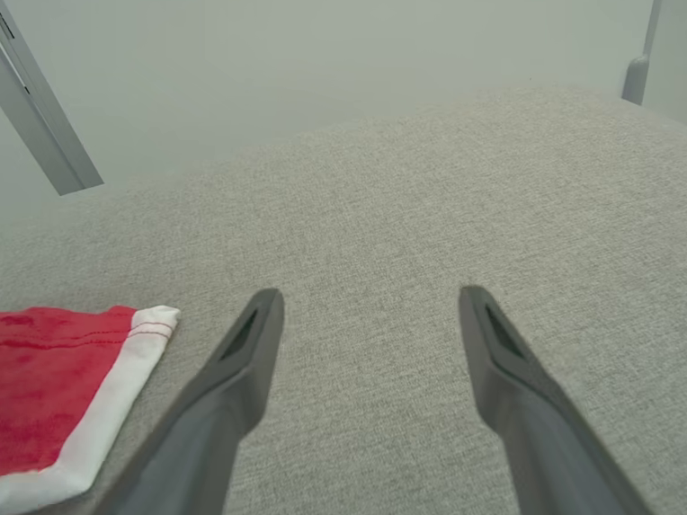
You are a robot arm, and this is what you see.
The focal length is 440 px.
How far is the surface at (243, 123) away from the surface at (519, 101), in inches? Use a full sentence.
The direct distance between the surface at (243, 123) and the surface at (519, 101) works out to 17.5 in.
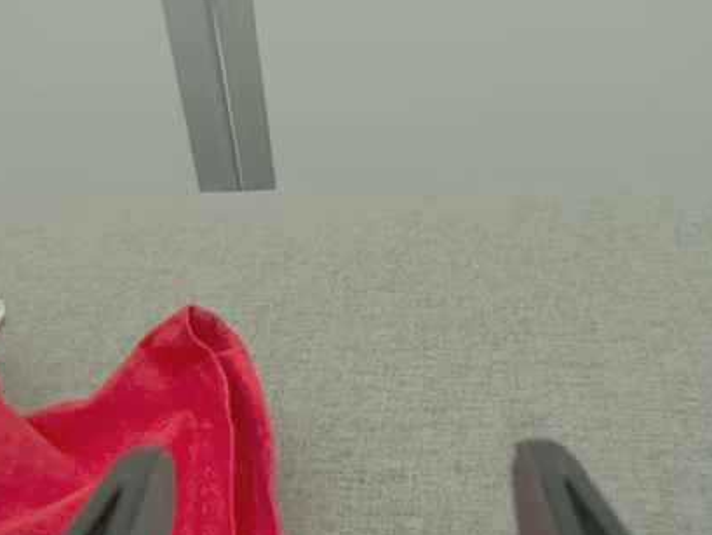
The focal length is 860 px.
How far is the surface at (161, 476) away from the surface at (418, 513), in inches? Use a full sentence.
The direct distance between the surface at (161, 476) and the surface at (418, 513) works out to 5.6 in.
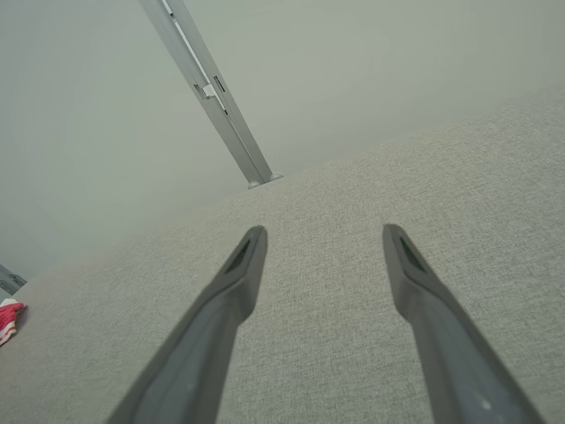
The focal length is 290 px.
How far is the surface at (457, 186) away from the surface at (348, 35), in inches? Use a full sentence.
The direct distance between the surface at (457, 186) and the surface at (348, 35) works out to 18.1 in.
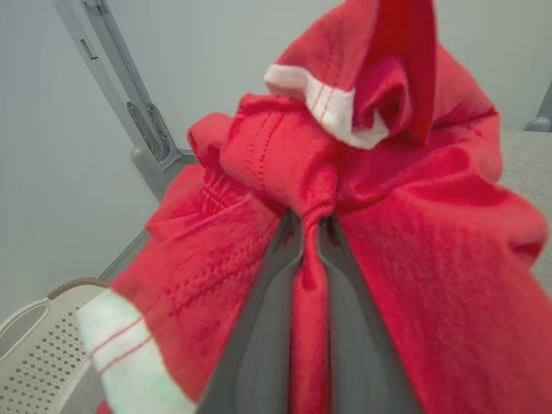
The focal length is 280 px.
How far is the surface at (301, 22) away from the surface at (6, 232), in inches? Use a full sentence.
The direct distance between the surface at (301, 22) and the surface at (6, 232) works out to 24.3 in.
